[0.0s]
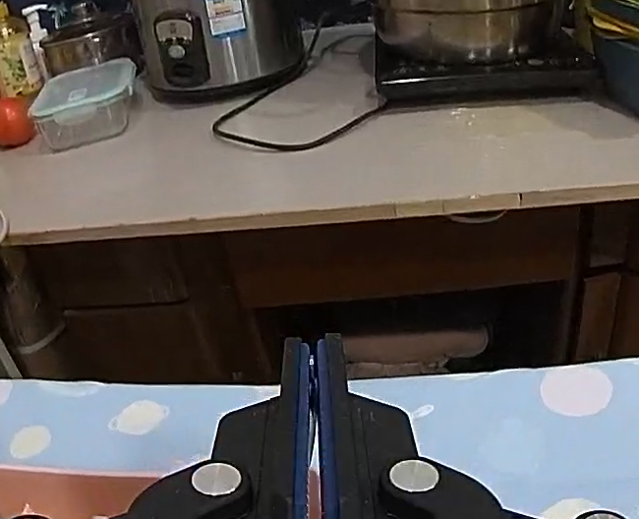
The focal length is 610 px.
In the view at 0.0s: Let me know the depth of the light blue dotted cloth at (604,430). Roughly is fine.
34 centimeters

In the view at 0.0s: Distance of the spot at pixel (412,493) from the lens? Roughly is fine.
7 centimeters

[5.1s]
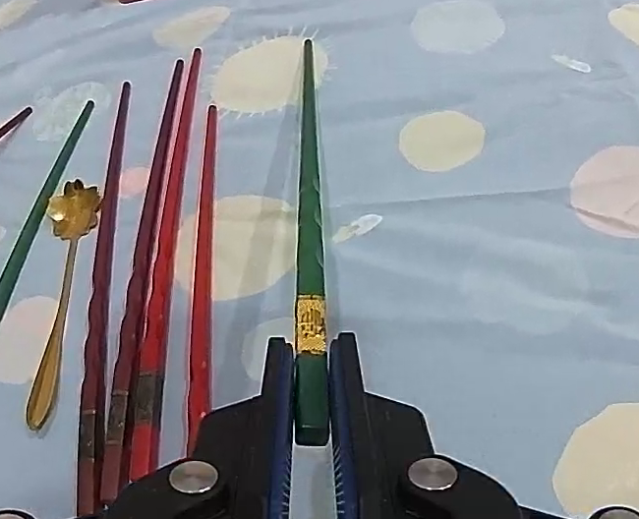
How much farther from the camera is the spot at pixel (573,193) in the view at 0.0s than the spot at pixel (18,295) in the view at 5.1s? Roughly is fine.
29 centimeters

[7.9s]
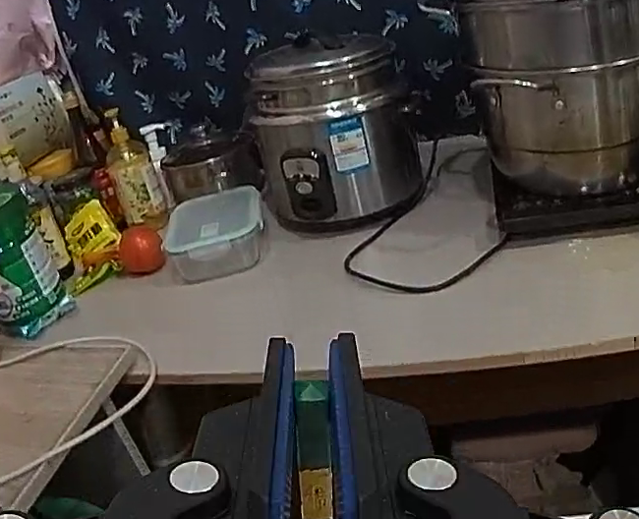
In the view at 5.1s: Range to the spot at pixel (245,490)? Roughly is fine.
8 centimeters

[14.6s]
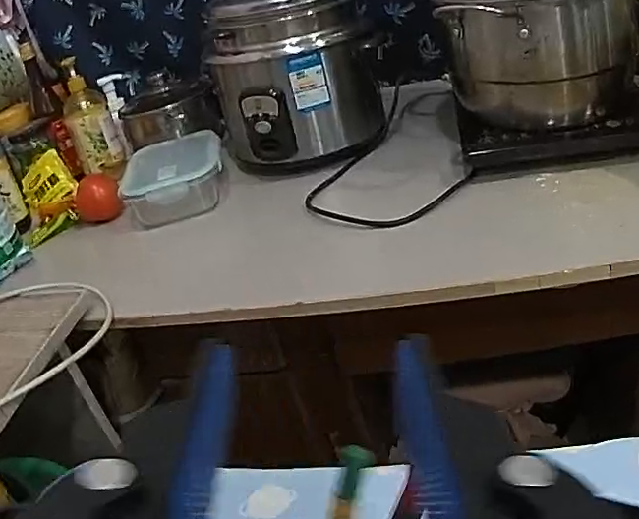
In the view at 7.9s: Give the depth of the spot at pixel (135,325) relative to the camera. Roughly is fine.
82 centimeters

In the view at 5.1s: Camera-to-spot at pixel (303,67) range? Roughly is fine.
29 centimeters

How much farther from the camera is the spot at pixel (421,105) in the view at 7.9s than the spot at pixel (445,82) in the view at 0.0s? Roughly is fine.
41 centimeters

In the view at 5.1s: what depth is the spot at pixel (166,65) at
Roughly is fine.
33 centimeters

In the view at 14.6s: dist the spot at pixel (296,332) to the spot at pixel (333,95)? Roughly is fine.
33 centimeters

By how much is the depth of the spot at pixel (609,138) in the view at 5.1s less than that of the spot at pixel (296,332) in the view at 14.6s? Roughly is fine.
57 centimeters

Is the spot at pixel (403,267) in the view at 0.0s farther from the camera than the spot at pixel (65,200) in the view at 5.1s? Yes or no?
Yes

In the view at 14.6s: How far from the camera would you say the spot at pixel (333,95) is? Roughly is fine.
83 centimeters

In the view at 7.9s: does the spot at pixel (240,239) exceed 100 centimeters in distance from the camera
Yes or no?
No

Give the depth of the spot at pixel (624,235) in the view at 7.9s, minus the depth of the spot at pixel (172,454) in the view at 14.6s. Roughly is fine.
62 centimeters

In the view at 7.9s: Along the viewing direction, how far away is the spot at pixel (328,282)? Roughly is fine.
80 centimeters

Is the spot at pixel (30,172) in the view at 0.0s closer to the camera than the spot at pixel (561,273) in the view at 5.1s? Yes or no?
No

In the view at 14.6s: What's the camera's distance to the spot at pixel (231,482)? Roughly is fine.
47 centimeters

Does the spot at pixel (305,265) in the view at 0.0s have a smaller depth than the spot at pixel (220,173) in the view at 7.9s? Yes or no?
Yes

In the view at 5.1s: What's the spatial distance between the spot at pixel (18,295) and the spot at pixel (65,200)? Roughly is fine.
5 centimeters

